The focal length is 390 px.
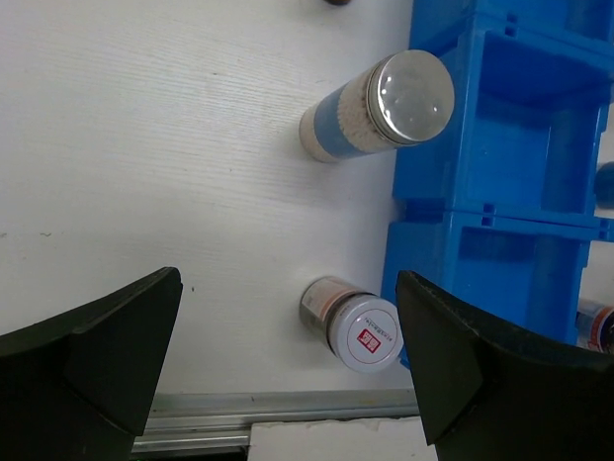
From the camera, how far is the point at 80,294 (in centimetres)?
32.2

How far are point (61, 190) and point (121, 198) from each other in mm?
45

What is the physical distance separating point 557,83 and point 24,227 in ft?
1.622

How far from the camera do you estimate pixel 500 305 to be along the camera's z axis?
46.5 centimetres

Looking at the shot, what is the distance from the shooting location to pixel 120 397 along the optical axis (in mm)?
101

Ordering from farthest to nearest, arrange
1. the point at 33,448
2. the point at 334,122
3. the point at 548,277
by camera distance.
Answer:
the point at 548,277, the point at 334,122, the point at 33,448

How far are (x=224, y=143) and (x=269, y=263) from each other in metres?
0.119

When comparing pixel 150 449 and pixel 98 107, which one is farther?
pixel 150 449

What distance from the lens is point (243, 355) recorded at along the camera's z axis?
0.371m

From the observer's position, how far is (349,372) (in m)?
0.409

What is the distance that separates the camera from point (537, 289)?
1.541ft

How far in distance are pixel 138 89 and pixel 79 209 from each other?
11.2 cm

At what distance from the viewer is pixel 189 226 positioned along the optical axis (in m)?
0.347

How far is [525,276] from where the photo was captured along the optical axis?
47.4 cm

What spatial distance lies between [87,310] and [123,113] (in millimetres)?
272

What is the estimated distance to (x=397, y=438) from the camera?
42.9cm

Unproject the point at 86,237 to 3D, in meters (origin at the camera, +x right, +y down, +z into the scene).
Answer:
(-0.185, 0.006, 0.321)

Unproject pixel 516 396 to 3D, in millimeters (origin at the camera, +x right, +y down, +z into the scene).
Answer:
(35, 28, 65)

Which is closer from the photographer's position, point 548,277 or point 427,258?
point 427,258

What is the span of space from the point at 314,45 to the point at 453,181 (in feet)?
0.616

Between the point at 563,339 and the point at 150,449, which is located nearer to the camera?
the point at 150,449

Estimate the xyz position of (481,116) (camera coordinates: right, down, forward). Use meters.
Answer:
(0.194, -0.127, 0.434)

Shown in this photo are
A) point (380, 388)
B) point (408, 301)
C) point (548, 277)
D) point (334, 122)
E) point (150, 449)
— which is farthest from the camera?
point (548, 277)
